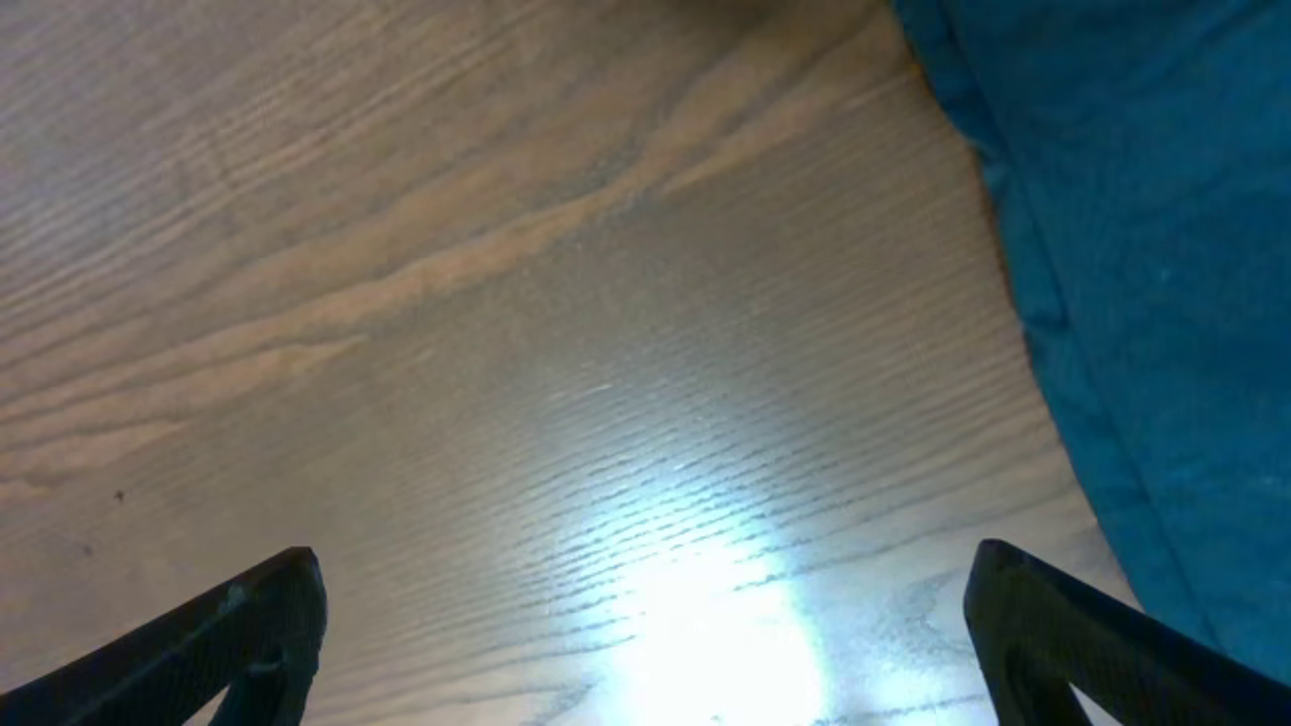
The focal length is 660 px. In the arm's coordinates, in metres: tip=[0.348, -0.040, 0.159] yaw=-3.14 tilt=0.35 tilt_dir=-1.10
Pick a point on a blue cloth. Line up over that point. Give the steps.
Blue cloth: at (1114, 99)
Going straight down, the gripper lands at: (710, 398)
Error right in the picture ≈ 0.131 m
Error up in the picture ≈ 0.108 m
Picture right, in the arm's axes = (cos(yaw), sin(yaw)) = (cos(-3.14), sin(-3.14)) = (-1.000, -0.002)
Picture up, in the arm's axes = (-sin(yaw), cos(yaw)) = (0.002, -1.000)
Move = error right * picture right + error up * picture up = 0.131 * (-1.000, -0.002) + 0.108 * (0.002, -1.000) = (-0.131, -0.108) m
Goal = tip + move = (0.348, -0.040) + (-0.131, -0.108) = (0.217, -0.148) m
Distance to move = sqrt((-0.131)^2 + (-0.108)^2) = 0.170 m
Lined up before the move (within 0.02 m)? 0.170 >= 0.02, so no
